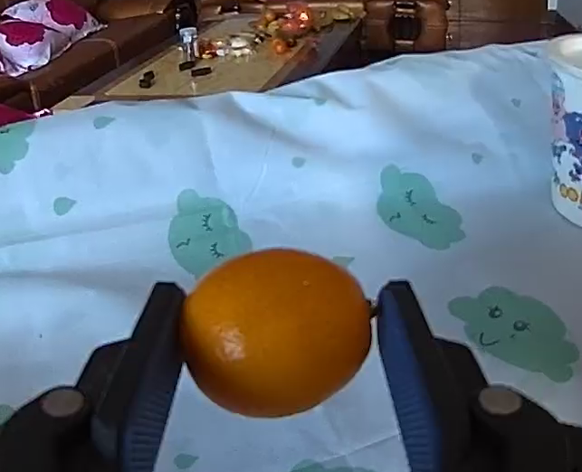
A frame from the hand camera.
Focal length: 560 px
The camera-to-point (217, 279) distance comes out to 11.0 centimeters.
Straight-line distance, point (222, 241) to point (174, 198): 4.0 centimeters.
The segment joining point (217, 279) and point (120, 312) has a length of 16.3 centimeters.
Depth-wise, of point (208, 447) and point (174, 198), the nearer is point (208, 447).
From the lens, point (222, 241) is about 30.6 centimeters away.
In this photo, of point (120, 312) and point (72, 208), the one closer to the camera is point (120, 312).
